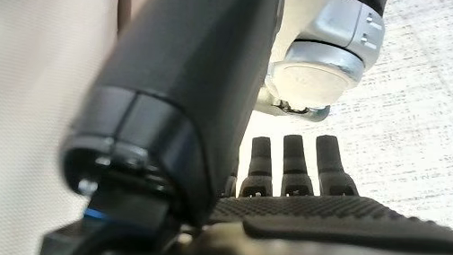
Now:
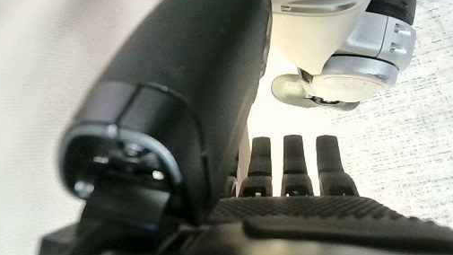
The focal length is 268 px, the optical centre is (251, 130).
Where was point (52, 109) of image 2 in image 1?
out of view
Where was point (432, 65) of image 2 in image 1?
[402, 82]
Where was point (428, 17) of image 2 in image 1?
[401, 33]
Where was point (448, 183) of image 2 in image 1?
[412, 204]
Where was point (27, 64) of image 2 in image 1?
out of view
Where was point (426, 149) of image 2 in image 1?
[391, 167]
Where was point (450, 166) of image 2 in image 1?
[414, 187]
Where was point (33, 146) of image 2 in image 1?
out of view
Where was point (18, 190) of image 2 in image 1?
out of view
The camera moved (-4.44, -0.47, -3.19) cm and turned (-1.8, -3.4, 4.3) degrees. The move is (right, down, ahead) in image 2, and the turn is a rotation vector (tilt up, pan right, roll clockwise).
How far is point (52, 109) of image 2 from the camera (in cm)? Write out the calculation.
Match in image 1: out of view, so can't triangulate
Depth ≈ 29.6 cm
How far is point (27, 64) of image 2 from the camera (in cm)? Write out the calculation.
Match in image 1: out of view, so can't triangulate
Depth ≈ 29.4 cm
